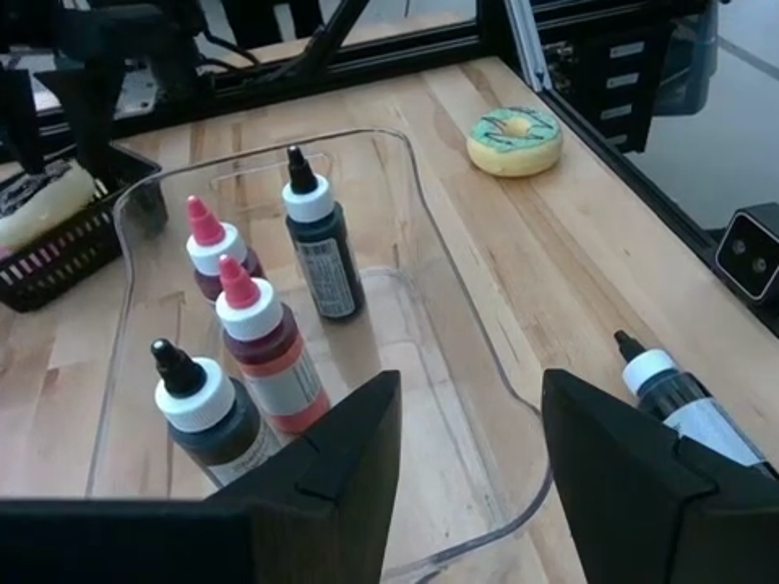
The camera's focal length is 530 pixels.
- Comparing closeness to the camera, which of these claims is accurate: the donut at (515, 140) is nearer or the white cap at (193, 412) is nearer?
- the white cap is nearer
- Is the x-value of the donut larger than that of the dark bottle at (671, 391) in the image?
- no
- Would the white cap at (193, 412) lead if the white cap at (193, 412) and the donut got reeled in toward the camera together?
- yes
- Suppose the frame were flipped horizontally; would the dark bottle at (671, 391) then be leftward of the white cap at (193, 412)?
- yes
- If the donut rolls and bumps the white cap at (193, 412), does the white cap at (193, 412) get pushed left or right as the camera sees it?
- left
